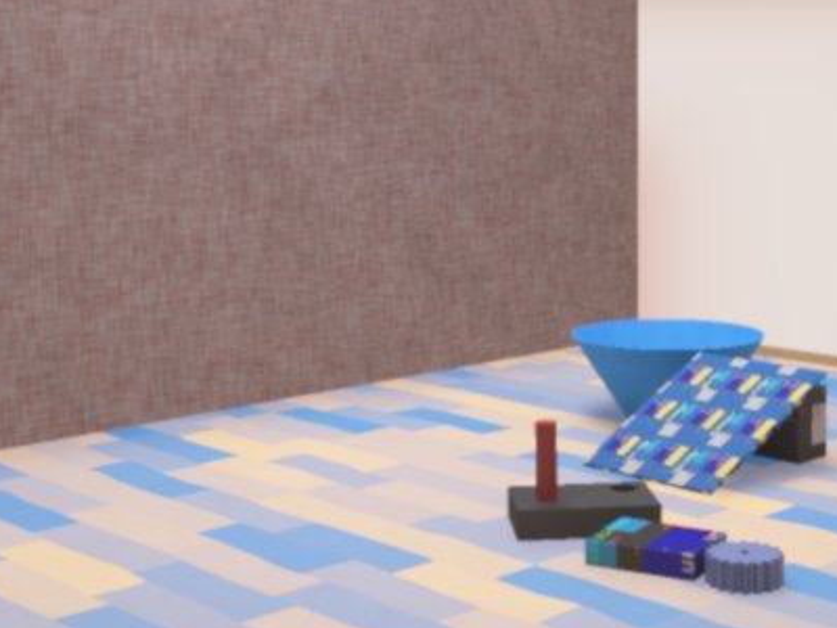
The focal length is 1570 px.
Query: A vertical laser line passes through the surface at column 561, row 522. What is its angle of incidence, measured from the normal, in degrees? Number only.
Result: 90
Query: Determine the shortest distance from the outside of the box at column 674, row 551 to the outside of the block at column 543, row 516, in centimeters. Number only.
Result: 1
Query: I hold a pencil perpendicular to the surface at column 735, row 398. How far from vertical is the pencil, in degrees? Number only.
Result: 26
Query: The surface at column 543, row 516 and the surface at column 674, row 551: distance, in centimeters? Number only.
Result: 12
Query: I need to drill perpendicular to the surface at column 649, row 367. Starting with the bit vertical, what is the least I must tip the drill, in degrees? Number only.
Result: 58
